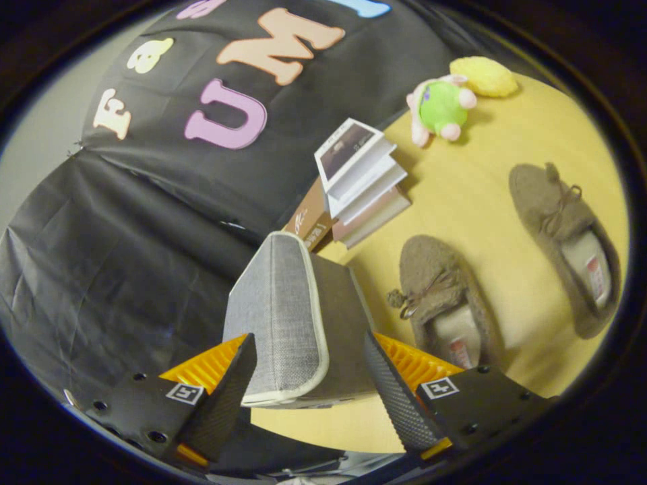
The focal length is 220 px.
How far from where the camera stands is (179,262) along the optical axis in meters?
0.787

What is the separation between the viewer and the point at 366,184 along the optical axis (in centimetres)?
39.0

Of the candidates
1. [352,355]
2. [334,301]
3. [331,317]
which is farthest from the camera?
[334,301]

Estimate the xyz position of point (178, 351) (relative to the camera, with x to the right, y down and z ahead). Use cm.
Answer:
(-49.7, 43.0, 55.4)

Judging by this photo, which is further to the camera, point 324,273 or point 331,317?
point 324,273

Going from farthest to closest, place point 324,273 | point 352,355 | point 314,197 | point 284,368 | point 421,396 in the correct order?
point 314,197 → point 324,273 → point 352,355 → point 284,368 → point 421,396

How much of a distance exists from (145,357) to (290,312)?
0.688m

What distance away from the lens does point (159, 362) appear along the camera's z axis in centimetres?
47.3

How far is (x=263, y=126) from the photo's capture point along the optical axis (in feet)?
2.473

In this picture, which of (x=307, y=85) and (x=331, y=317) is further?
(x=307, y=85)

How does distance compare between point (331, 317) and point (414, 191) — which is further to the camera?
point (414, 191)

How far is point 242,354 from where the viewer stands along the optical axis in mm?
107

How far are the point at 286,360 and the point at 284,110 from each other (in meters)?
0.890

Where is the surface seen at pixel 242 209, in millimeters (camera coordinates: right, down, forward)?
(-399, -192, 1030)

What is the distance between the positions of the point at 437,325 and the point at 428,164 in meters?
0.350

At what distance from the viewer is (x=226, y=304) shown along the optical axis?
2.672 feet

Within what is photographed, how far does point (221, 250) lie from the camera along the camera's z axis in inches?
37.16

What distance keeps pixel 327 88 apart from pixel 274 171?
1.540ft

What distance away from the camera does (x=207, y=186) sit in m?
0.939

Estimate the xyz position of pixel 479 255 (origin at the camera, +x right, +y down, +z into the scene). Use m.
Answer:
(0.208, 0.017, 0.242)

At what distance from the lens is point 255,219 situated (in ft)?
3.511

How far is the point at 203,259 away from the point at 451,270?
3.145 ft

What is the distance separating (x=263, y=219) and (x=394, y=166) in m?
0.842
